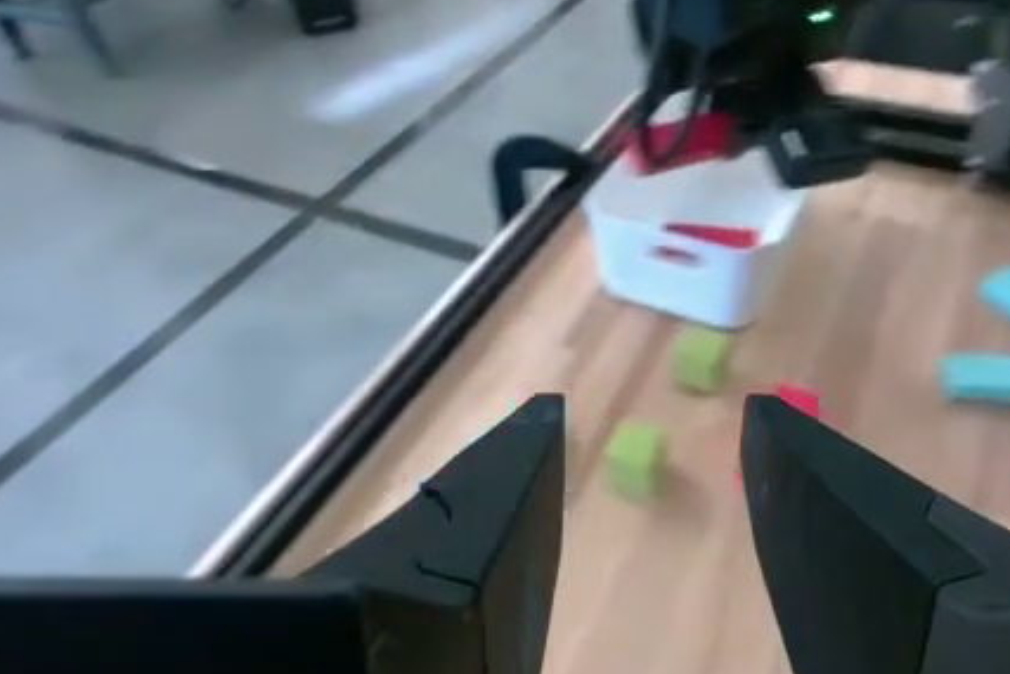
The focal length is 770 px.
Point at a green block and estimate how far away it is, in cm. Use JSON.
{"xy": [635, 450], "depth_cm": 44.4}
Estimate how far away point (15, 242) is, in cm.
225.2
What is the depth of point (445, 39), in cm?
320.0
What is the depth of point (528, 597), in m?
0.074
